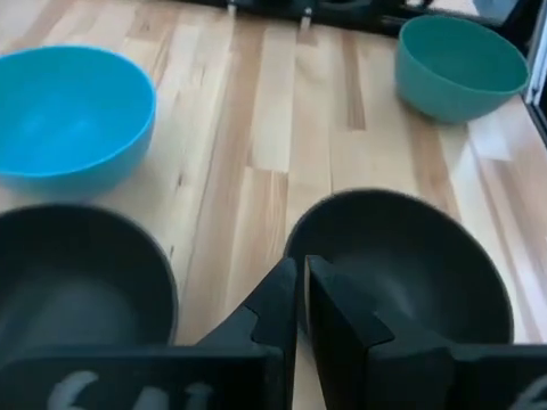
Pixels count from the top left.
State the lateral offset of the blue bowl near (49,113) with respect to the gripper tips. In millimeters, please.
Answer:
207 millimetres to the left
How far should the hand move laterally to line up with the black bowl near (414,260) in millimeters?
Answer:
108 millimetres to the right
In the robot's wrist image, does the tool tip move up or down to aim at the blue bowl near (49,113)?
Answer:
up
What forward advance puts the fingertips level with the blue bowl near (49,113) in millimeters?
Answer:
about 247 millimetres
